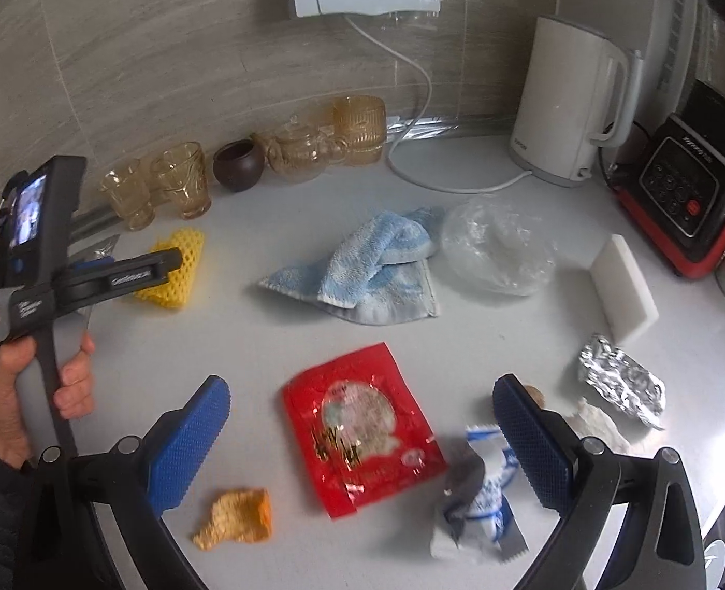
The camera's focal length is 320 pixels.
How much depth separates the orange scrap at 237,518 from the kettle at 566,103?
approximately 134mm
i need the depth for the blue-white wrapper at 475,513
approximately 146mm
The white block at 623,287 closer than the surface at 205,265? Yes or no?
yes
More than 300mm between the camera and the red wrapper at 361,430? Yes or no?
no
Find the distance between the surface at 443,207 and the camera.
approximately 366mm
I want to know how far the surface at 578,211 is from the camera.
approximately 366mm
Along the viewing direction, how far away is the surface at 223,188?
approximately 418mm
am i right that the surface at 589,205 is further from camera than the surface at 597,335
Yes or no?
yes
